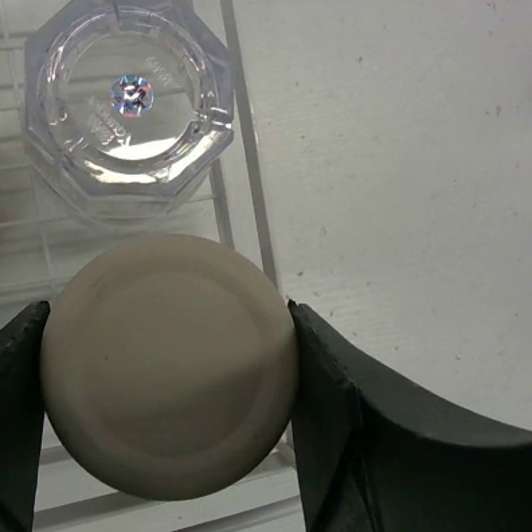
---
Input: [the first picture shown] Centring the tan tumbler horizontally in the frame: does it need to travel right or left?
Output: right
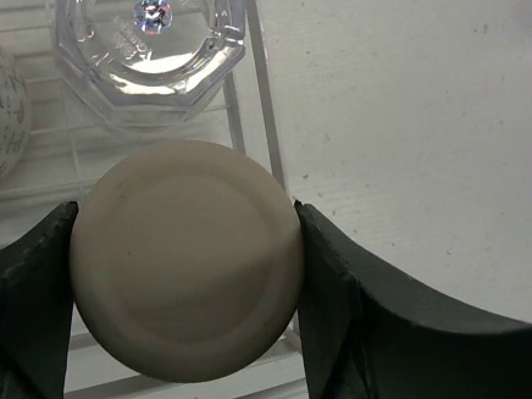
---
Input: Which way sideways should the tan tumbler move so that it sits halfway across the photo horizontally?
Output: right
